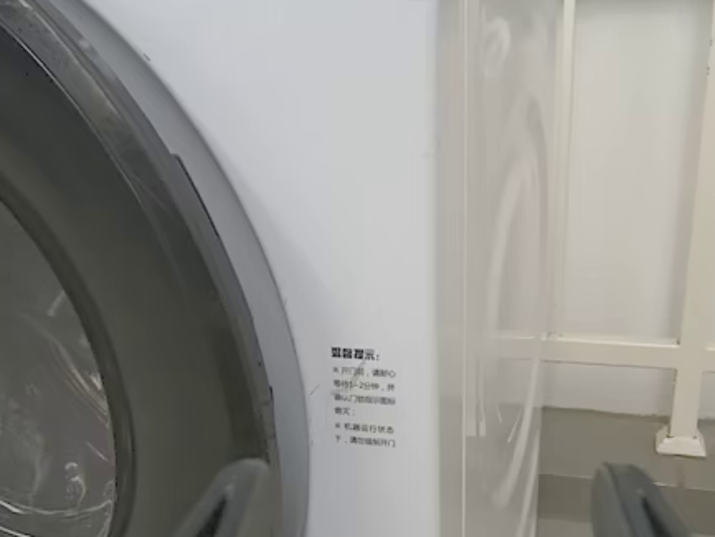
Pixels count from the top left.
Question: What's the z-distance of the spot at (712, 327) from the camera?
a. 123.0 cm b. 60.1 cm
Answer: a

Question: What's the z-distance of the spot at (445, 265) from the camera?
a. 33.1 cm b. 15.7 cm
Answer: a

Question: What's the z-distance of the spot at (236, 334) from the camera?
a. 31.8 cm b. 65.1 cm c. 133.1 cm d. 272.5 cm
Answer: a

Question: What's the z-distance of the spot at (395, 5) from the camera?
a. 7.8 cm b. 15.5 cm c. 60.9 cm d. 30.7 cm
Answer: d

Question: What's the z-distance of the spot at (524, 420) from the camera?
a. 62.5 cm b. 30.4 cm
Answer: a

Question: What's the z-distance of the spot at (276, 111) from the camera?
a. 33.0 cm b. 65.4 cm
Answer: a

